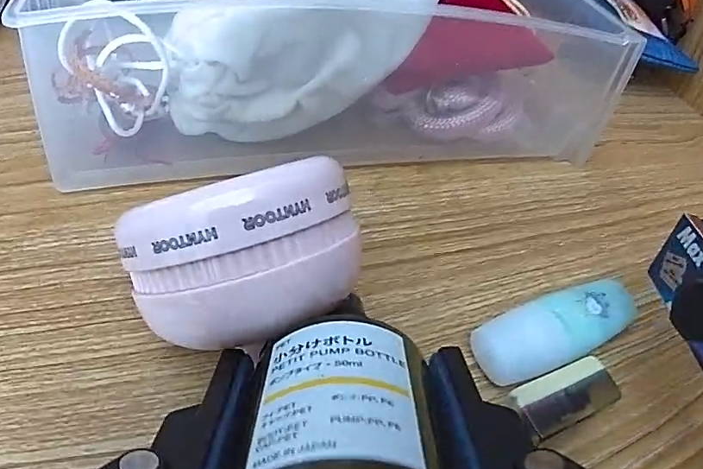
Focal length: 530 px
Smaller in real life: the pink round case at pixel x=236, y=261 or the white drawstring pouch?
The pink round case.

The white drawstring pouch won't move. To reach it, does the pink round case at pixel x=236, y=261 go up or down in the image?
Up.

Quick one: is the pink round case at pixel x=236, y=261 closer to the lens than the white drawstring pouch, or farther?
Closer.

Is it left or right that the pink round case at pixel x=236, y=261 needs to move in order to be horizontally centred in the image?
Right.

